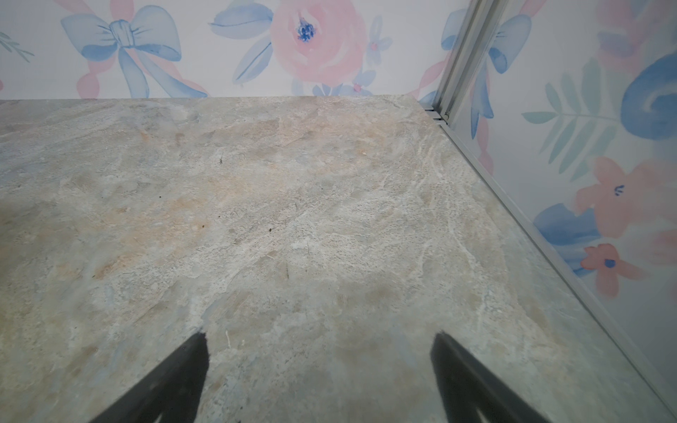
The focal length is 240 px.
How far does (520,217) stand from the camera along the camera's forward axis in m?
0.287

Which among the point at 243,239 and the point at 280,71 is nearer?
the point at 243,239

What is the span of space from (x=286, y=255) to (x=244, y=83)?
30.3cm

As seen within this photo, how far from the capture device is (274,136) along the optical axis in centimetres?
32.0

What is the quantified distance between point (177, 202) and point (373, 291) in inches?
8.06

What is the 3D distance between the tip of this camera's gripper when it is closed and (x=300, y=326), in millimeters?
85

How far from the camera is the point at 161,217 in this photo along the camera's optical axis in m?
0.227

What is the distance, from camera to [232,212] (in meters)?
0.235

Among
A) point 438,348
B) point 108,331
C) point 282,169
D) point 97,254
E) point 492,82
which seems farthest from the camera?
point 492,82

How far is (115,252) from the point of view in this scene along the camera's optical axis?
0.661ft

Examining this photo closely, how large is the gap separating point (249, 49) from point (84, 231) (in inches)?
11.85

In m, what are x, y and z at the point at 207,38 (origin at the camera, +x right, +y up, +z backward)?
(-0.166, 0.231, -0.342)

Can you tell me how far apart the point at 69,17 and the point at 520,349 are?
59.3cm

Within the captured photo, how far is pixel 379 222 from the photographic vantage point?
0.237 metres

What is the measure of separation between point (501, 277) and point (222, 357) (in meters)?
0.231

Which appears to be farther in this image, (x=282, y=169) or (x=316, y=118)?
(x=316, y=118)

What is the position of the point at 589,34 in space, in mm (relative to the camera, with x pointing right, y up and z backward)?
(267, 165, -239)

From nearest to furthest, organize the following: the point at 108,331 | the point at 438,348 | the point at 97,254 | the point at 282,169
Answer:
the point at 438,348 < the point at 108,331 < the point at 97,254 < the point at 282,169

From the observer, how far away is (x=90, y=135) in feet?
0.998

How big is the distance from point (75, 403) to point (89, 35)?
0.415 meters

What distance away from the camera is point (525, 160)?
310mm

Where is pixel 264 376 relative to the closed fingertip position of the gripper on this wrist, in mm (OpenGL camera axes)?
(-37, -50, -59)

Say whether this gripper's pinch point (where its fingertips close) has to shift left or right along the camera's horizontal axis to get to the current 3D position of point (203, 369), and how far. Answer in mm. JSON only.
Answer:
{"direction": "left", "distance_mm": 45}

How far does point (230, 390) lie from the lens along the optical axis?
14.8 centimetres

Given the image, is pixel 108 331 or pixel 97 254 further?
pixel 97 254

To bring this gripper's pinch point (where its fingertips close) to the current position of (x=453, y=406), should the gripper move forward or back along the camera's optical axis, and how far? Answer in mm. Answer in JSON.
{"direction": "back", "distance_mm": 20}

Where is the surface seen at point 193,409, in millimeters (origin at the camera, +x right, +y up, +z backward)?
(-47, -67, -86)
